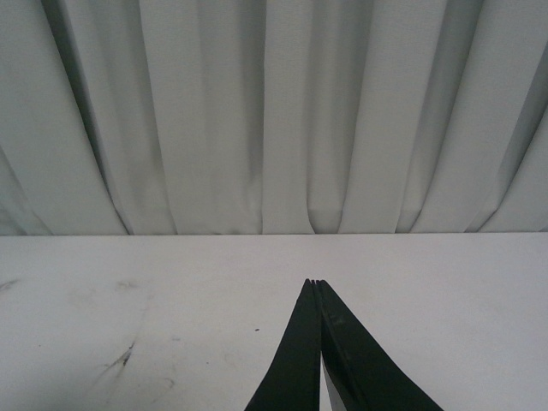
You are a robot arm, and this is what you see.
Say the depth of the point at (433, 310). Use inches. Estimated at 15.3 inches.
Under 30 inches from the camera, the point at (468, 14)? yep
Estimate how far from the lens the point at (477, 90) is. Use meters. Approximately 0.363 meters.
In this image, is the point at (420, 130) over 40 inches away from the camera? nope
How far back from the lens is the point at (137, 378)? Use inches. 12.7 inches or so.
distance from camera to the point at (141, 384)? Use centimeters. It's 31.7 centimeters away.
